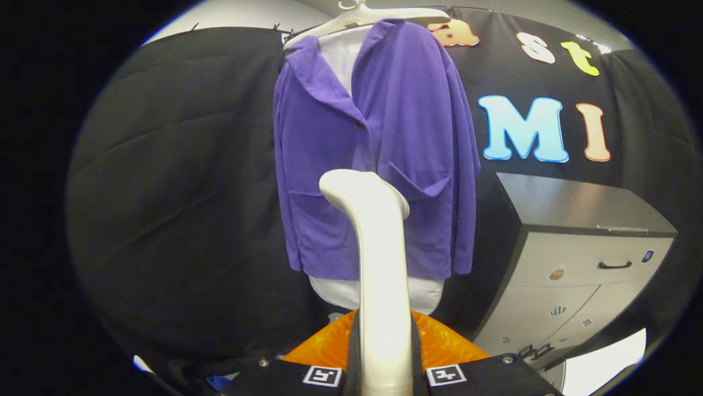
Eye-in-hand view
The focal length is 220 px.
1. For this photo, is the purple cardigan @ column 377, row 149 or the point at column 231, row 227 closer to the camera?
purple cardigan @ column 377, row 149
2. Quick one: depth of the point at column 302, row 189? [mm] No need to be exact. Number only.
428
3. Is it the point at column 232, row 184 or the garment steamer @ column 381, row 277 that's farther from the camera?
point at column 232, row 184
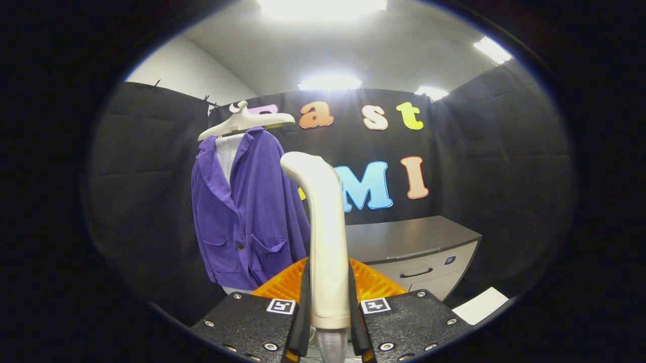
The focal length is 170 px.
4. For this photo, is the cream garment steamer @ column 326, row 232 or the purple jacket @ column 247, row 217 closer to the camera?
cream garment steamer
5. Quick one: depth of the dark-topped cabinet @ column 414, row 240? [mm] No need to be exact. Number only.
458
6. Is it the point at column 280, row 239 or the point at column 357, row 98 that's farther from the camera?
point at column 357, row 98
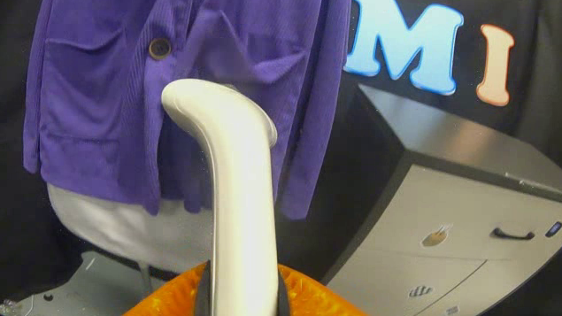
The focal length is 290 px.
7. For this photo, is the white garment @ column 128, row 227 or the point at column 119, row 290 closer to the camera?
white garment @ column 128, row 227
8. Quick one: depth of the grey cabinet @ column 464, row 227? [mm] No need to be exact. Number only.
319
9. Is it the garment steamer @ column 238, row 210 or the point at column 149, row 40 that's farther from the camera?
point at column 149, row 40
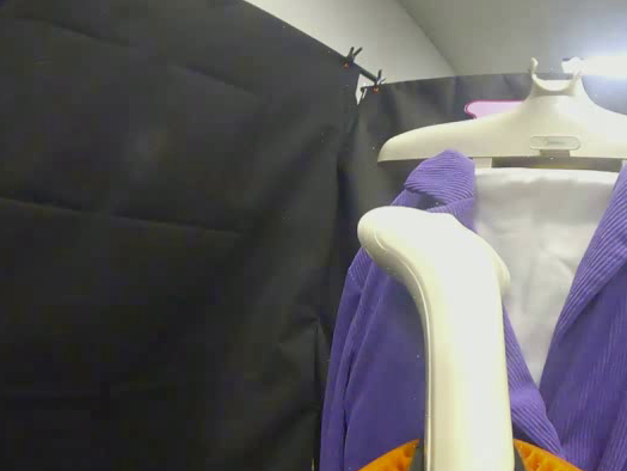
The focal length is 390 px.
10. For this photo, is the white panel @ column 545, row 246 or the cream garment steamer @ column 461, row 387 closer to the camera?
cream garment steamer
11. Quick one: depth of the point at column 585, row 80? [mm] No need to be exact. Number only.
792
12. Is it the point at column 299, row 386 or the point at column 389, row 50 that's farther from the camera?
point at column 389, row 50
